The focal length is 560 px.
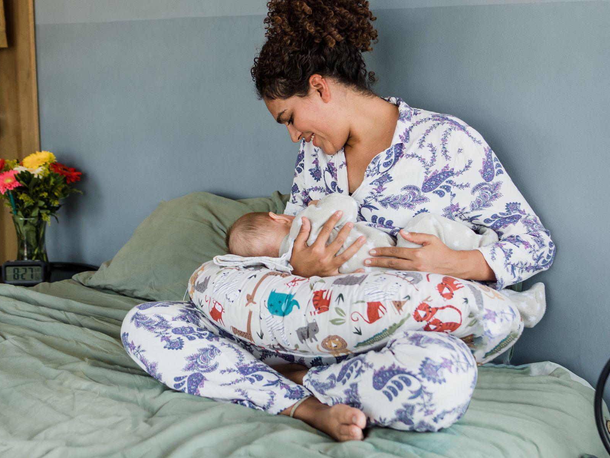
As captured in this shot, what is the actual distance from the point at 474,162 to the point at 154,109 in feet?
4.85

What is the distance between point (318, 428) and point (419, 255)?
0.41m

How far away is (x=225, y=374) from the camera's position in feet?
3.53

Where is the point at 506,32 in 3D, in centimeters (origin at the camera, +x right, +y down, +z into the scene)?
(49, -48, 139)

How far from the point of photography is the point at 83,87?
2.54 metres

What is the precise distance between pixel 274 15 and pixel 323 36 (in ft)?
0.48

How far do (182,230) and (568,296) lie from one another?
118 cm

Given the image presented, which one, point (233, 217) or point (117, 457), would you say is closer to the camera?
point (117, 457)

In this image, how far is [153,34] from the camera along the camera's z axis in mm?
2277

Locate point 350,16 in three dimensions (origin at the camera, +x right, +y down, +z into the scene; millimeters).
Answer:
(109, -511, 1351)

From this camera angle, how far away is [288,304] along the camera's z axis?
1.05 meters

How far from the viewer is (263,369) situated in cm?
108

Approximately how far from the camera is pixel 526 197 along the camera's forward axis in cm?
139

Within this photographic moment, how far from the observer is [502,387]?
1.19 metres

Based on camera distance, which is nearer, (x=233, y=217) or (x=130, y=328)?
(x=130, y=328)

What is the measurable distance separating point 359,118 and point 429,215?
33cm

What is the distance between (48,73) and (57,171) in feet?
2.02

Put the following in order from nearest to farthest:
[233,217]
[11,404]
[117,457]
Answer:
[117,457] < [11,404] < [233,217]

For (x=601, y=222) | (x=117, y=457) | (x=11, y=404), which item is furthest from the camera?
(x=601, y=222)

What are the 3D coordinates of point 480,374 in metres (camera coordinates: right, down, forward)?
(0.39, 0.32, 1.25)

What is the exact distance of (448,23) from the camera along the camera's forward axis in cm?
151

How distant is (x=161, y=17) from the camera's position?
7.36 feet
